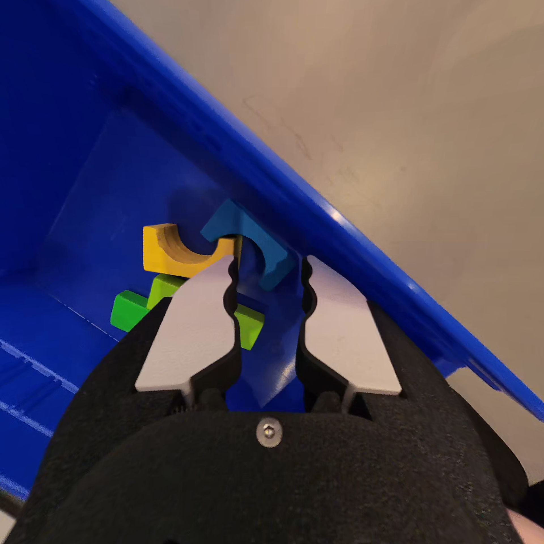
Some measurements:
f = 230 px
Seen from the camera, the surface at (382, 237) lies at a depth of 17.4 centimetres.
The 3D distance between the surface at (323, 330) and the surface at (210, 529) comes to 5.5 centimetres.
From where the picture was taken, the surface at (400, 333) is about 7.9 centimetres away.
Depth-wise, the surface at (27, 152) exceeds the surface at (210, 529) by 9.6 centimetres.
